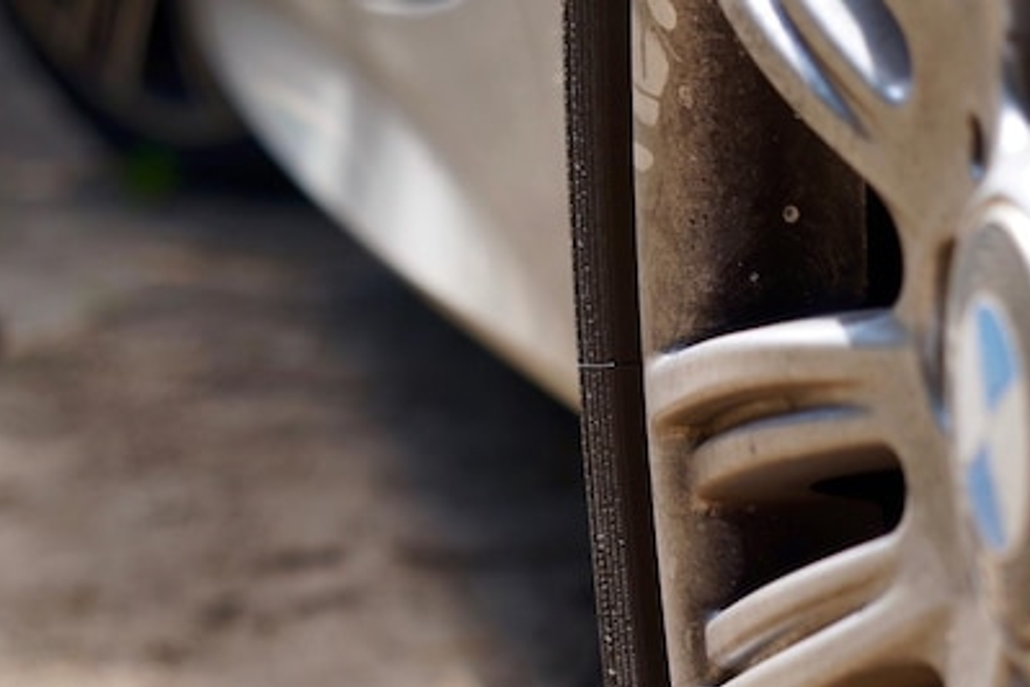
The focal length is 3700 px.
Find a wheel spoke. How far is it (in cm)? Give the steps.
Position in the image: (780, 370)
Endpoints: (649, 391), (909, 349)
Size in pixels = sqrt((909 - 649)^2 + (391 - 349)^2) = 263 px
Physical size ≈ 4.8 cm
Depth = focal length * physical size / size in pixels = 3700 * 4.8 / 263 = 67.5 cm
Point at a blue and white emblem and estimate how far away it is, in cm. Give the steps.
Position in the image: (992, 427)
Endpoints: (982, 295), (1002, 556)
Size in pixels = sqrt((1002 - 982)^2 + (556 - 295)^2) = 262 px
Physical size ≈ 4.2 cm
Depth = focal length * physical size / size in pixels = 3700 * 4.2 / 262 = 59.3 cm
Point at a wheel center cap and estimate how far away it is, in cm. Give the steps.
Position in the image: (1002, 414)
Endpoints: (997, 207), (1013, 631)
Size in pixels = sqrt((1013 - 997)^2 + (631 - 207)^2) = 424 px
Physical size ≈ 6.7 cm
Depth = focal length * physical size / size in pixels = 3700 * 6.7 / 424 = 58.5 cm
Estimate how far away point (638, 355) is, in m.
0.733
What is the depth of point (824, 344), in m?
0.660
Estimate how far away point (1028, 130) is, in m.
0.590
